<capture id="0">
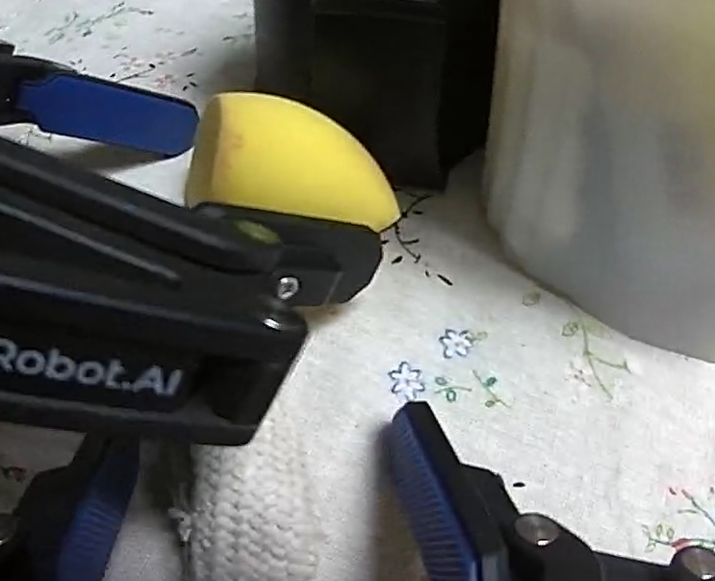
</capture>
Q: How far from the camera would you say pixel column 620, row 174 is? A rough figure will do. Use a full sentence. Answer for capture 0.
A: From where the picture was taken, pixel column 620, row 174 is about 12 centimeters away.
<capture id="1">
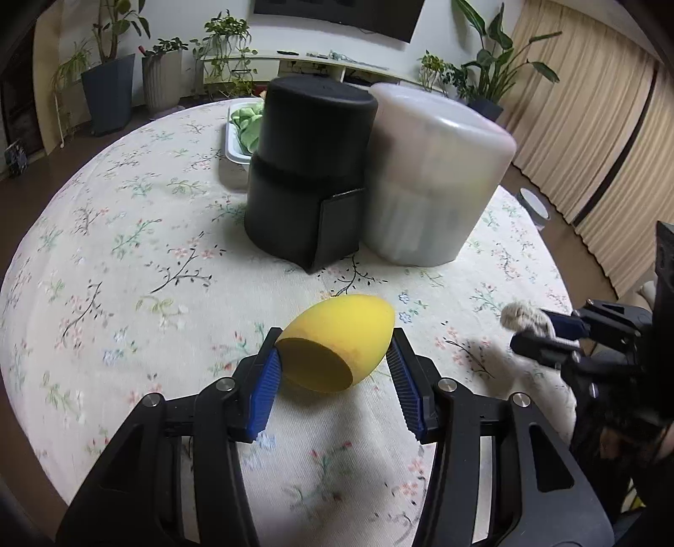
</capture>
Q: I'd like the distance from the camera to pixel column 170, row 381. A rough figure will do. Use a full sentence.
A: From the viewpoint of this photo, pixel column 170, row 381 is 11 centimeters away.
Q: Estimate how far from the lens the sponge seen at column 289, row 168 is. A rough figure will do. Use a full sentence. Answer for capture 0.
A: In camera coordinates, the sponge seen at column 289, row 168 has a depth of 13 centimeters.
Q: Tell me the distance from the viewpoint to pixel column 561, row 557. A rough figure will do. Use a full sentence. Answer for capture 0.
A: Pixel column 561, row 557 sits 7 centimeters from the camera.
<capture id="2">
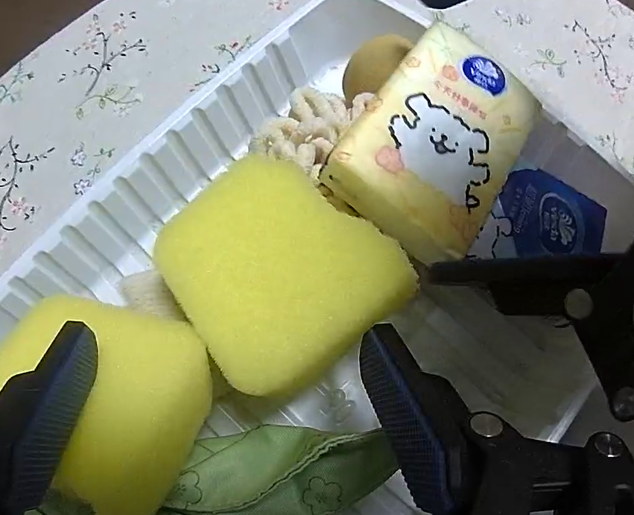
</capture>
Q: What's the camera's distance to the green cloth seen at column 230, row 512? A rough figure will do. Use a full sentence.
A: Along the camera's viewing axis, the green cloth seen at column 230, row 512 is 12 centimeters out.
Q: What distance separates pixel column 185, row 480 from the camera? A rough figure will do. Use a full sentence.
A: The range from the camera to pixel column 185, row 480 is 12 centimeters.
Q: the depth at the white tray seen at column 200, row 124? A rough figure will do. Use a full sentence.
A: In this image, the depth of the white tray seen at column 200, row 124 is roughly 18 centimeters.
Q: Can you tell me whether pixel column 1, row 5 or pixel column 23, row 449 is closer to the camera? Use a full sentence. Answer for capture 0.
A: Looking at pixel column 1, row 5 and pixel column 23, row 449, the camera sits closer to pixel column 23, row 449.
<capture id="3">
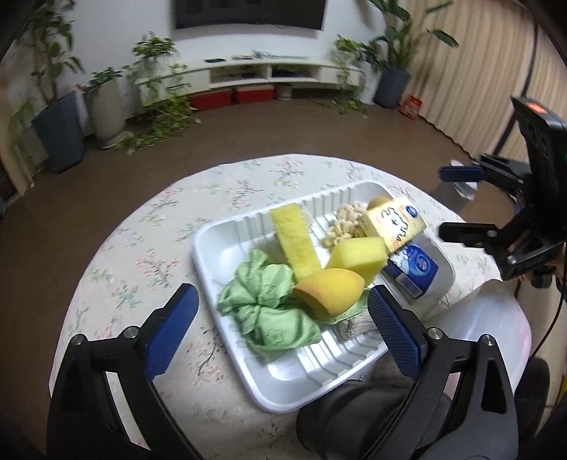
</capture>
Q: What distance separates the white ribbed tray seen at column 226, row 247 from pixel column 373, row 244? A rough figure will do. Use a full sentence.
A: From the white ribbed tray seen at column 226, row 247 to pixel column 373, row 244 it is 15 centimeters.
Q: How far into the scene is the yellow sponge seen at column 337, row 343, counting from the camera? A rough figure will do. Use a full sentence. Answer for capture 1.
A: The z-distance from the camera to the yellow sponge seen at column 337, row 343 is 9 centimeters.
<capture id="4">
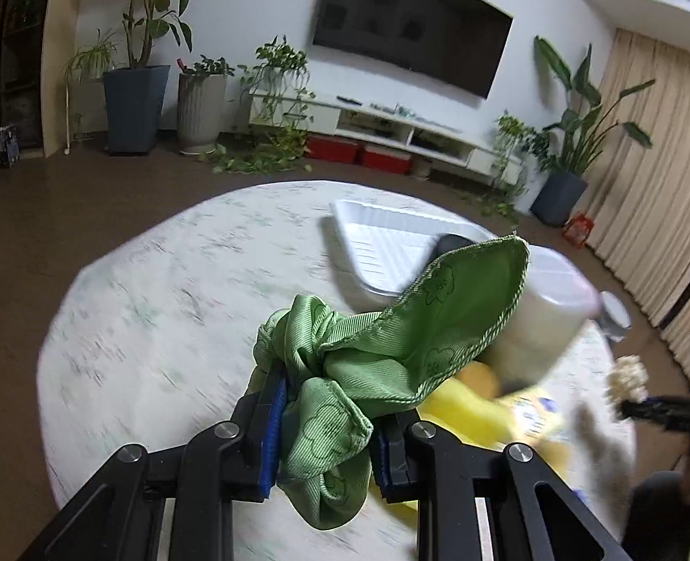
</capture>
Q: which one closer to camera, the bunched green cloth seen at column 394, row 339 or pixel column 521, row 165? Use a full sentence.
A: Of the bunched green cloth seen at column 394, row 339 and pixel column 521, row 165, the camera is closer to the bunched green cloth seen at column 394, row 339.
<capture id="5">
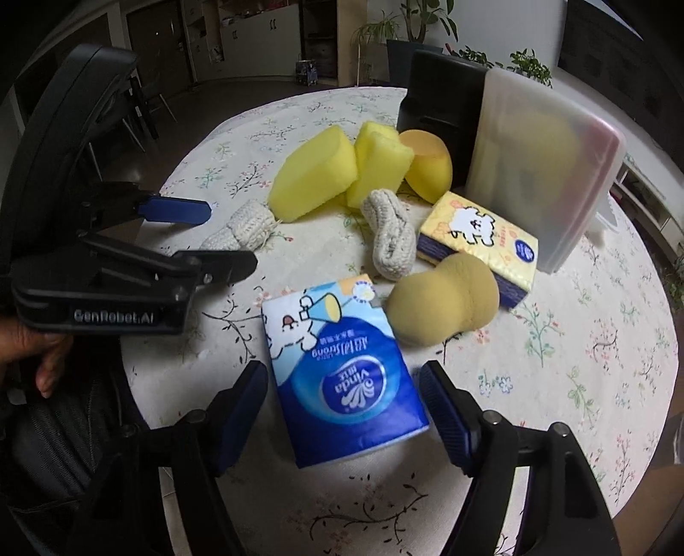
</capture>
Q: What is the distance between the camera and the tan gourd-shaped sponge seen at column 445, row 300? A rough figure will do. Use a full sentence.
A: Along the camera's viewing axis, the tan gourd-shaped sponge seen at column 445, row 300 is 10 centimeters out.
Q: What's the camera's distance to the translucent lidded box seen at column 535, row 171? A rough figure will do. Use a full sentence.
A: The translucent lidded box seen at column 535, row 171 appears at a camera distance of 12 centimeters.
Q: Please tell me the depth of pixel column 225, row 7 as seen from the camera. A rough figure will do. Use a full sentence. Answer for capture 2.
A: Relative to the camera, pixel column 225, row 7 sits at a depth of 23 centimeters.
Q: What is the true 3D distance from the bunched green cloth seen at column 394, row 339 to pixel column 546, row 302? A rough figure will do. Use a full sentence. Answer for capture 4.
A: The Euclidean distance from the bunched green cloth seen at column 394, row 339 to pixel column 546, row 302 measures 18 centimeters.
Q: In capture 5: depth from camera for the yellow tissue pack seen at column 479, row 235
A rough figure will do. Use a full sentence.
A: The yellow tissue pack seen at column 479, row 235 is at a depth of 13 centimeters.
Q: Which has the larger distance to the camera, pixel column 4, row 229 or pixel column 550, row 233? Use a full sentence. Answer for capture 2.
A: For pixel column 4, row 229 versus pixel column 550, row 233, the deeper object is pixel column 4, row 229.
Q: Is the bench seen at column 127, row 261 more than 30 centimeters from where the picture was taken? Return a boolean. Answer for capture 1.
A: False
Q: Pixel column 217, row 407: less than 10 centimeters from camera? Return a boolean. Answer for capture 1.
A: True
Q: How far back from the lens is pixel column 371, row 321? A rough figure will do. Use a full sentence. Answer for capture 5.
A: Judging by eye, pixel column 371, row 321 is 11 centimeters from the camera.
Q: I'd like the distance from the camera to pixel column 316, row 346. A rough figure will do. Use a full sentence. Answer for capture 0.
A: The picture puts pixel column 316, row 346 at a depth of 14 centimeters.
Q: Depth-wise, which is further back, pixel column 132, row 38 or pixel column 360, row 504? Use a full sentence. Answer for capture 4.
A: Comparing pixel column 360, row 504 and pixel column 132, row 38, the more distant object is pixel column 132, row 38.
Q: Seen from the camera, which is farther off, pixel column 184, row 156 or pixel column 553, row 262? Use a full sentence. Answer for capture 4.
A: Of pixel column 184, row 156 and pixel column 553, row 262, the more remote from the camera is pixel column 184, row 156.
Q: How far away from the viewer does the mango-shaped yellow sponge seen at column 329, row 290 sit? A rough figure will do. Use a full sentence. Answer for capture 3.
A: Measured from the camera, the mango-shaped yellow sponge seen at column 329, row 290 is 15 centimeters away.
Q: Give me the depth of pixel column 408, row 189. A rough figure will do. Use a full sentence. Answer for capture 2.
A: Pixel column 408, row 189 is at a depth of 14 centimeters.
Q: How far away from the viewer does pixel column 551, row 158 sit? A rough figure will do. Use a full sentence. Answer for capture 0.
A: In camera coordinates, pixel column 551, row 158 has a depth of 13 centimeters.
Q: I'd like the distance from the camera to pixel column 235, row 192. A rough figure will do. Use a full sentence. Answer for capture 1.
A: The range from the camera to pixel column 235, row 192 is 22 centimeters.
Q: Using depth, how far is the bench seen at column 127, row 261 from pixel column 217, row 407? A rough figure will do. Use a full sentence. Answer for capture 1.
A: Going straight from the bench seen at column 127, row 261 to pixel column 217, row 407 covers 15 centimeters.
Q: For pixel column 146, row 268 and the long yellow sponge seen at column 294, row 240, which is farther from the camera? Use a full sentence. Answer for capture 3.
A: Between the long yellow sponge seen at column 294, row 240 and pixel column 146, row 268, the one that lies farther from the camera is pixel column 146, row 268.
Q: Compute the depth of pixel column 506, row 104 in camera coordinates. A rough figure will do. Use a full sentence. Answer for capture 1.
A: The estimated depth of pixel column 506, row 104 from the camera is 202 centimeters.
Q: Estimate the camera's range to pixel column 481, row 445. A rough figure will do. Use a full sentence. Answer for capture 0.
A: The picture puts pixel column 481, row 445 at a depth of 13 centimeters.
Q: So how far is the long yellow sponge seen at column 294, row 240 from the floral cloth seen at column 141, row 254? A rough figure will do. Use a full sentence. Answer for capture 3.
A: The estimated distance from the floral cloth seen at column 141, row 254 to the long yellow sponge seen at column 294, row 240 is 18 centimeters.
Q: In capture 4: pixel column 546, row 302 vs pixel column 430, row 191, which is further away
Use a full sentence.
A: As for pixel column 546, row 302 and pixel column 430, row 191, the farther away is pixel column 430, row 191.
